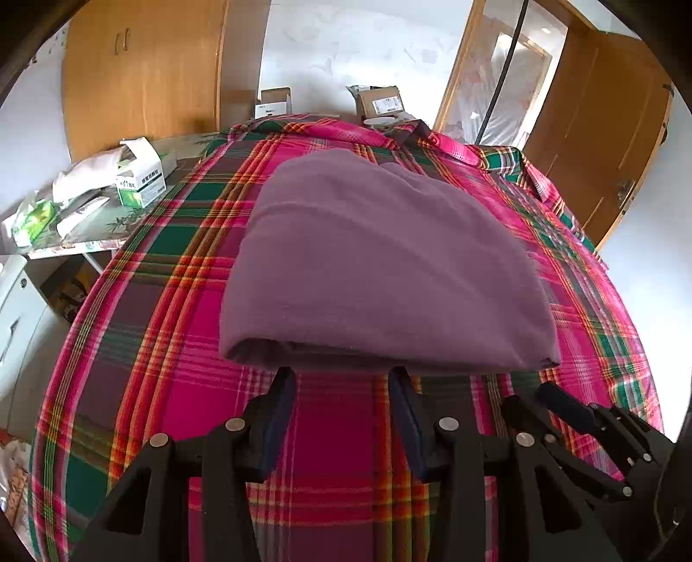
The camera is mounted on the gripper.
Q1. Point (200,395) and point (192,324): how much farther off is the second one? In centimeters, please.
A1. around 2.4 cm

Q2. Tell me the distance from the viewpoint to point (408,228). In centimeters, please.
A2. around 16.3 cm

Q3. I'd like the distance from the camera to point (188,453). In centimeters, please.
A3. around 6.3 cm

